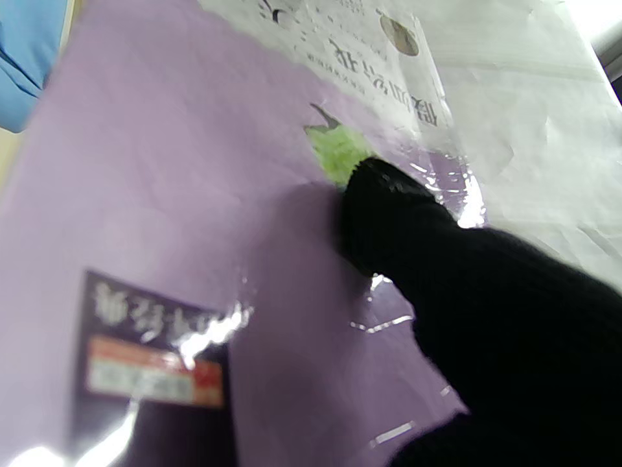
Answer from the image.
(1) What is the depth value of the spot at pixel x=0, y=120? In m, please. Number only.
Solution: 0.313
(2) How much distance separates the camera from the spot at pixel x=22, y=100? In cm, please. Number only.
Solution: 32.7
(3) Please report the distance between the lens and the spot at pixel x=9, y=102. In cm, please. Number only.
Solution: 31.0
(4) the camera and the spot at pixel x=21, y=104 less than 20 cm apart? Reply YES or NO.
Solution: NO
